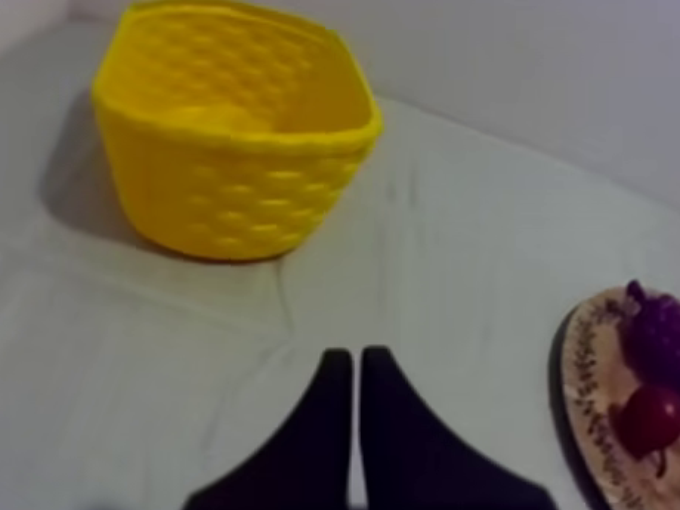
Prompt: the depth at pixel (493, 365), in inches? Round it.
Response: 16

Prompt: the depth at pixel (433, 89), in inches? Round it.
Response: 27

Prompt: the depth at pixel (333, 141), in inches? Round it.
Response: 14

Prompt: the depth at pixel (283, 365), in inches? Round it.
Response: 14

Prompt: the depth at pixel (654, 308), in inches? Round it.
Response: 17

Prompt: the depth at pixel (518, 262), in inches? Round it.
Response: 20

